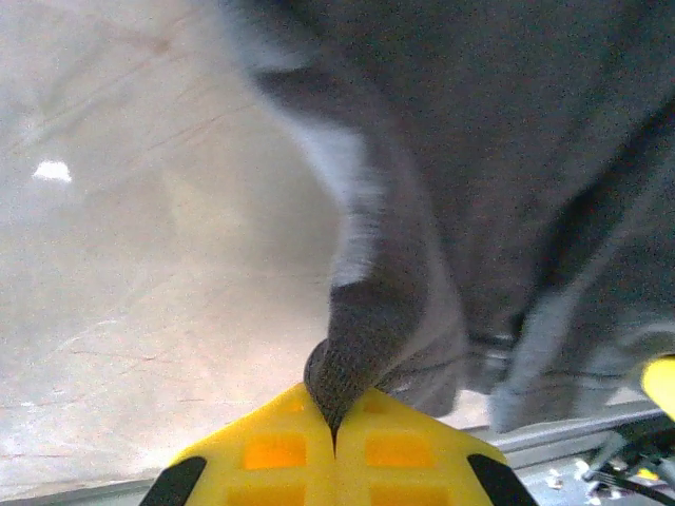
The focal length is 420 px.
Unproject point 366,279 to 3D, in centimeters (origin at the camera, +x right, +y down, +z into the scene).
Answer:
(0.9, 0.7, 11.0)

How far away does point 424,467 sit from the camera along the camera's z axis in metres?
0.061

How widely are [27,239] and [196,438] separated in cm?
9.5

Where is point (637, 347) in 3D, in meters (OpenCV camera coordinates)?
(0.121, 0.037, 0.161)

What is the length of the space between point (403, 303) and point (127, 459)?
115 millimetres

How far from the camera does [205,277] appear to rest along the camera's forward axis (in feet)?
0.364

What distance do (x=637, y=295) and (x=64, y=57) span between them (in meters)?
0.184

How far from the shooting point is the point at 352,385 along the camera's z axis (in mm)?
88

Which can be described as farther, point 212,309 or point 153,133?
point 212,309

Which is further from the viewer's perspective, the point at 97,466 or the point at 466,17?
the point at 97,466

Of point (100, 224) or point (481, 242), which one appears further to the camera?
point (481, 242)

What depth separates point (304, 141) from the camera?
0.096m

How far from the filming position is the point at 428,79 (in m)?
0.096

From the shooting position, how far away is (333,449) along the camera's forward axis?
6.5cm

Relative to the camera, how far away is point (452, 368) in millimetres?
150

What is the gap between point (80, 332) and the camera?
10.8 cm

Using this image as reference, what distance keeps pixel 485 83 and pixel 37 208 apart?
106 mm
